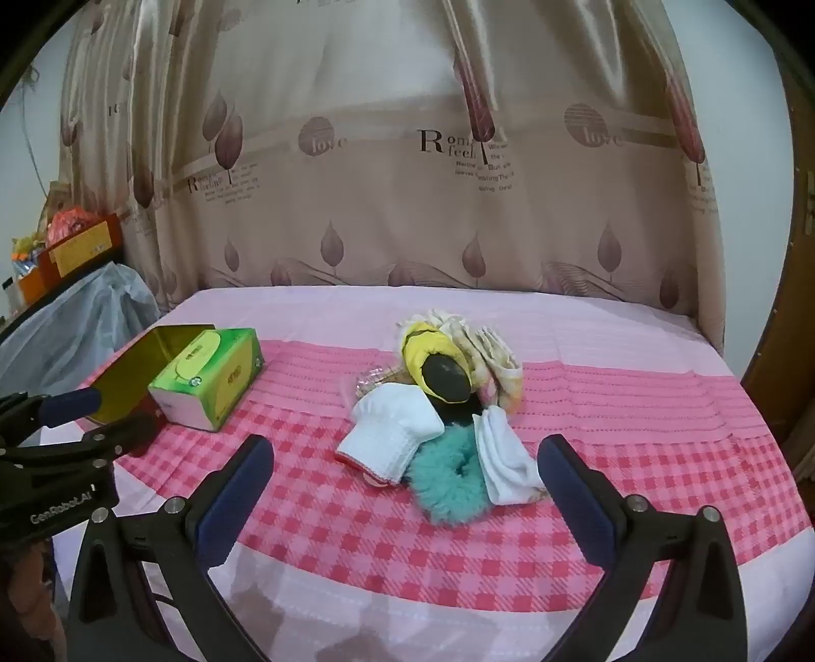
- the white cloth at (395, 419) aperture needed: 3.2 inches.
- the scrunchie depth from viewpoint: 8.6 inches.
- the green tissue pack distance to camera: 10.8 inches.
